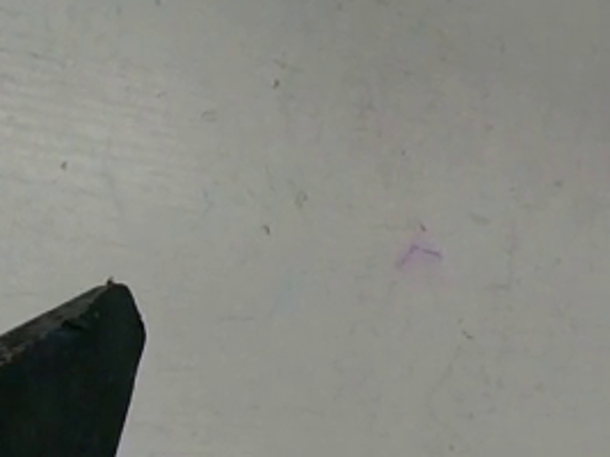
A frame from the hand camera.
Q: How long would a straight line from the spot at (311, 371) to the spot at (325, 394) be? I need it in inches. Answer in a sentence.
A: A straight line from the spot at (311, 371) to the spot at (325, 394) would be 0.5 inches long.
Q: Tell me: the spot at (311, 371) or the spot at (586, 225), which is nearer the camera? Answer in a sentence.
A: Comparing how far the spot at (311, 371) and the spot at (586, 225) are from the camera, the nearer is the spot at (311, 371).
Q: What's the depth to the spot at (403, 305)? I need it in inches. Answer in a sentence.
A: Along the camera's viewing axis, the spot at (403, 305) is 15.2 inches out.
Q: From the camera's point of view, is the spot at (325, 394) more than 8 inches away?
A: yep
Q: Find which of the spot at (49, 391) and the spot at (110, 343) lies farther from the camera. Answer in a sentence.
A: Out of the spot at (49, 391) and the spot at (110, 343), the one further from the camera is the spot at (110, 343).
